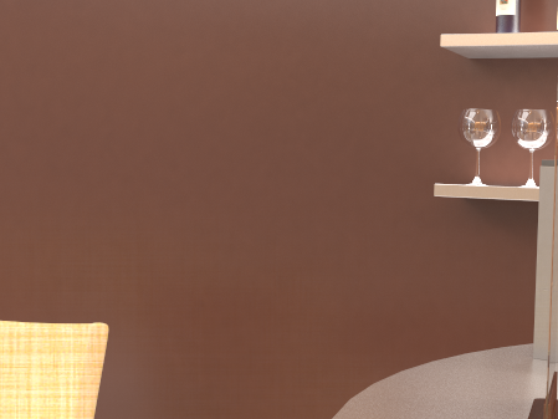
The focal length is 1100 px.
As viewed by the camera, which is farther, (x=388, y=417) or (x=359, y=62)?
(x=359, y=62)

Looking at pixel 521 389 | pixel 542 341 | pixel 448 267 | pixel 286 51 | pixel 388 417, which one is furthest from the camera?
pixel 286 51

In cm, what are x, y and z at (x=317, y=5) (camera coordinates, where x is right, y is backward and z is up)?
(12, -349, 65)

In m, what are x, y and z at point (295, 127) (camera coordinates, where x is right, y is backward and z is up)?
(0.05, -3.52, 0.26)

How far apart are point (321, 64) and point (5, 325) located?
4.10ft

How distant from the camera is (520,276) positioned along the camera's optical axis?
10.5 feet

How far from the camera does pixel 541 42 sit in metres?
2.93

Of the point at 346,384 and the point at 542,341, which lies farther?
the point at 346,384

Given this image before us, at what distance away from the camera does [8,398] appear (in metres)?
2.98

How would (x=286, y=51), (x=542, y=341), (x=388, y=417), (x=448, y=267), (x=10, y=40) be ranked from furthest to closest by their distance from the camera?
(x=10, y=40) → (x=286, y=51) → (x=448, y=267) → (x=542, y=341) → (x=388, y=417)

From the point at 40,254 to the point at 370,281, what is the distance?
1.15 metres

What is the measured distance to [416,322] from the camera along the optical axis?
132 inches

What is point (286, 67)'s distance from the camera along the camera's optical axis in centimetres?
353

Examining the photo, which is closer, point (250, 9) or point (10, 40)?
point (250, 9)

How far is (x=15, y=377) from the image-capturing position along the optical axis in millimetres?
2983

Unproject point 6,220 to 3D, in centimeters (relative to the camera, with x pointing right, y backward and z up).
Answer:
(-93, -382, -4)

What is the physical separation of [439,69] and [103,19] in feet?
3.87

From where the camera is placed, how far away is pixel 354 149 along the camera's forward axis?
11.3 ft

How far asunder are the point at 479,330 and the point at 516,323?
0.38ft

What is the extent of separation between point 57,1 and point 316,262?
4.18 ft

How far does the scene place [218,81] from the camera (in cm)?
361

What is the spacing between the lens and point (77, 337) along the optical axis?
2.87m

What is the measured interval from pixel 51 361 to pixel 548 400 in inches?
75.3
